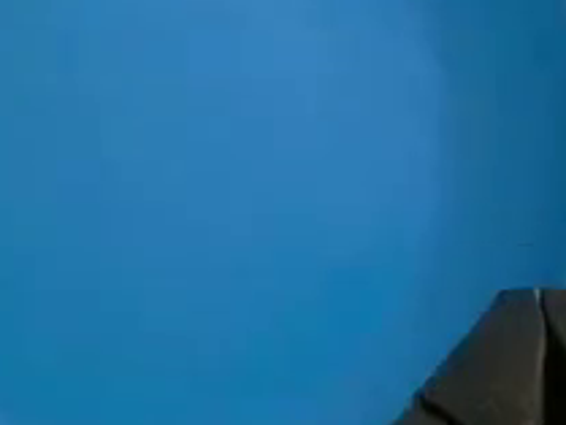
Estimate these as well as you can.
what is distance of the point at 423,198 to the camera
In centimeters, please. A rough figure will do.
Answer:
around 23 centimetres
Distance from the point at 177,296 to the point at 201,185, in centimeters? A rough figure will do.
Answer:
around 3 centimetres
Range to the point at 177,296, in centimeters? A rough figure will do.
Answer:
around 25 centimetres
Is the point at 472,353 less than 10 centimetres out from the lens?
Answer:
yes
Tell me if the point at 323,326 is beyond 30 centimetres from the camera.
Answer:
no
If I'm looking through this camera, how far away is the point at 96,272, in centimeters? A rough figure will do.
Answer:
around 25 centimetres
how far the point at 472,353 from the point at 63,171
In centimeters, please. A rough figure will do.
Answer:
around 19 centimetres
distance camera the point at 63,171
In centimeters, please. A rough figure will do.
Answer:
around 26 centimetres
